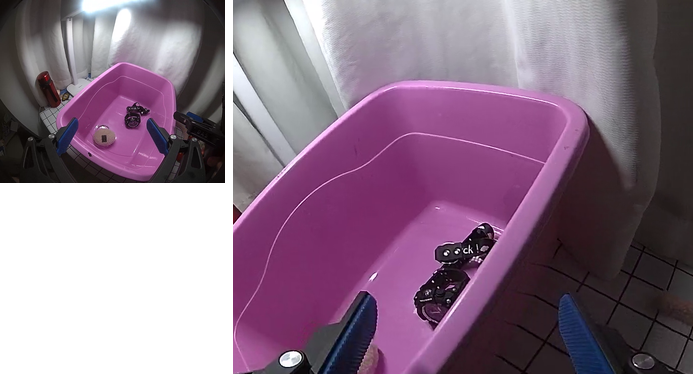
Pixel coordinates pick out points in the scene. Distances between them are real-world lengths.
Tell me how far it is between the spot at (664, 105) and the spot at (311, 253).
38.4 cm.
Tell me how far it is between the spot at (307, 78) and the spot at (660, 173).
56.4 cm.
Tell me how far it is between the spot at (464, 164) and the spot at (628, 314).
25.0 cm.
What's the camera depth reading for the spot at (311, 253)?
31.6 cm.
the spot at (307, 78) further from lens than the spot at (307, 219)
Yes.
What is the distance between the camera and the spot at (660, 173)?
25.8 cm.
